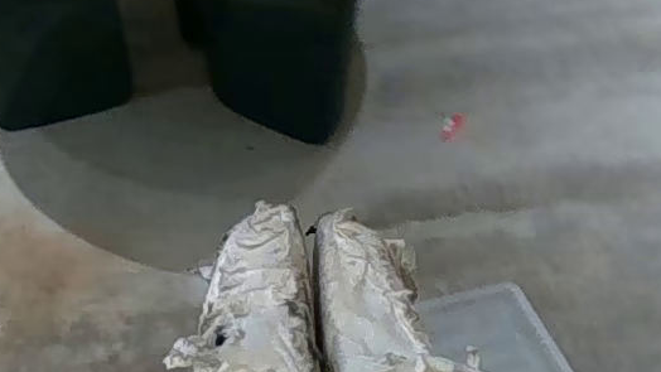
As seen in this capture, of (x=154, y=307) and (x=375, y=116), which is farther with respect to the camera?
(x=375, y=116)

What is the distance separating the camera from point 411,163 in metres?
1.177

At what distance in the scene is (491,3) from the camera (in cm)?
152.6

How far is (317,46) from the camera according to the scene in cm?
109.9

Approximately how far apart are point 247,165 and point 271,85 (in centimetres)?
12.1

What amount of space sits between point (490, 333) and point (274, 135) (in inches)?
18.81

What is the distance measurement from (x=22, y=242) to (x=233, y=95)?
1.302 feet

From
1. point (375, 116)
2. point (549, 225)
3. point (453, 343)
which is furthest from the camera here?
point (375, 116)

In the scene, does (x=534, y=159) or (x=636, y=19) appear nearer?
(x=534, y=159)

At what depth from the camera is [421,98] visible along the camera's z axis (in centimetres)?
130.0

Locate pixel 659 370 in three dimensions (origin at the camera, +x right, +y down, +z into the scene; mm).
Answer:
(346, 197, 888)

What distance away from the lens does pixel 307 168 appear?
3.883 ft

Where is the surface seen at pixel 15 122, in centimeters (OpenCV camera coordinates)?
(-50.8, -10.2, 128.6)

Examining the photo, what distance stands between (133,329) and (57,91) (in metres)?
0.494

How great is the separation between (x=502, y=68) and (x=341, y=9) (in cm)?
39.8

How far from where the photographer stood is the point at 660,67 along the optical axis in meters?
1.344

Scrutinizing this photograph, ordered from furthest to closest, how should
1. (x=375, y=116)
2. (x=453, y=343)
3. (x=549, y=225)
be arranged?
1. (x=375, y=116)
2. (x=549, y=225)
3. (x=453, y=343)

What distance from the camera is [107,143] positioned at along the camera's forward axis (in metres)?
1.252

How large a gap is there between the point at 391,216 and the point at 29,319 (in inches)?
19.07

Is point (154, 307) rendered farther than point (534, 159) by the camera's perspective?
No

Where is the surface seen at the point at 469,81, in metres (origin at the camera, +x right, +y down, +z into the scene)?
(0.212, -0.158, 1.336)

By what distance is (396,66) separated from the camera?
138.0cm

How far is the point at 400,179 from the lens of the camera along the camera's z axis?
3.783 feet
